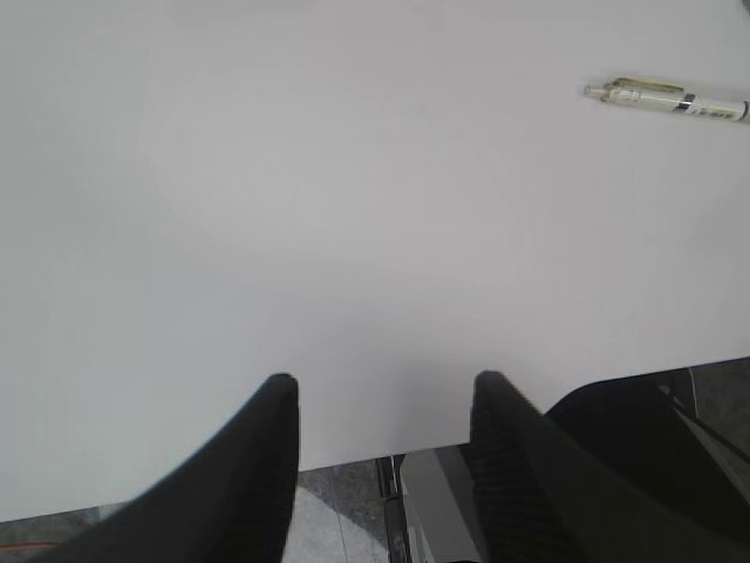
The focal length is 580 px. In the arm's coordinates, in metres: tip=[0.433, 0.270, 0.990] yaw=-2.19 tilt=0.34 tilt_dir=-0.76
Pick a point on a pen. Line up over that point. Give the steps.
Pen: at (631, 93)
Spot straight below the gripper: (362, 302)
Gap right in the image ~ 0.155 m
Gap up in the image ~ 0.124 m
Image right, in the arm's axes = (cos(yaw), sin(yaw)) = (cos(-2.19), sin(-2.19)) = (-0.580, -0.814)
Image up, in the arm's axes = (-sin(yaw), cos(yaw)) = (0.814, -0.580)
Move = gap right * image right + gap up * image up = 0.155 * (-0.580, -0.814) + 0.124 * (0.814, -0.580) = (0.011, -0.198) m
Target = tip + move = (0.433, 0.270) + (0.011, -0.198) = (0.444, 0.072) m
Distance to move = sqrt(0.011**2 + (-0.198)**2) = 0.198 m
Lined up before the move (within 0.02 m)? 0.198 >= 0.02, so no
